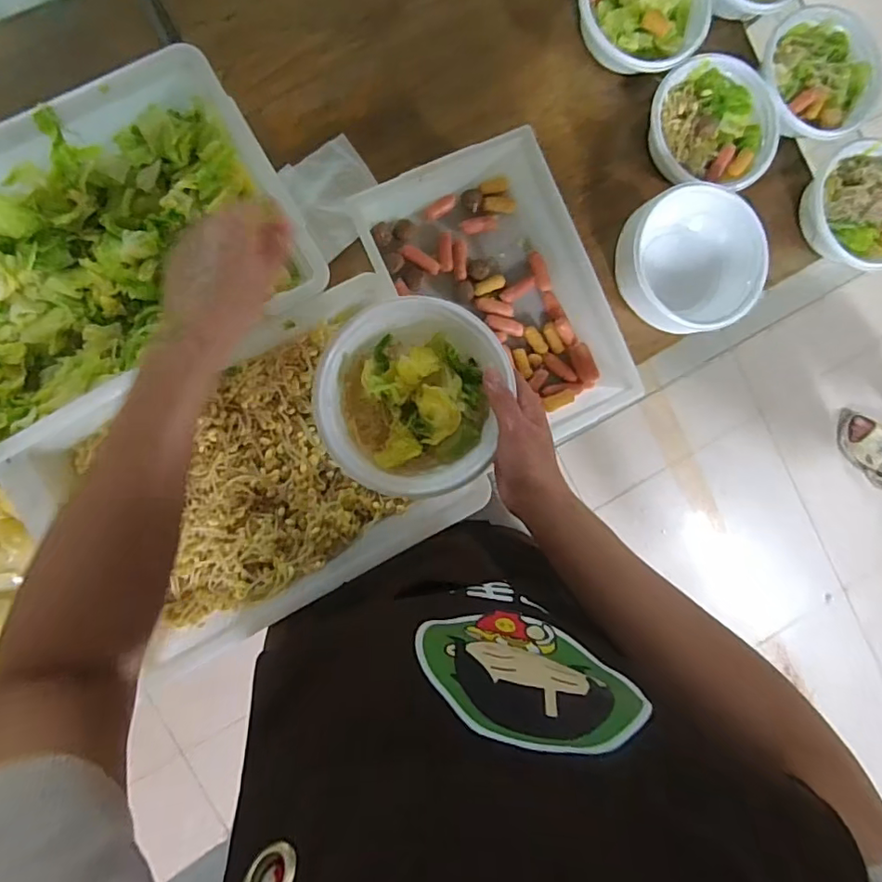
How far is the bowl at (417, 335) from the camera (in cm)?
49.1
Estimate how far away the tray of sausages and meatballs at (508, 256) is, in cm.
65.6
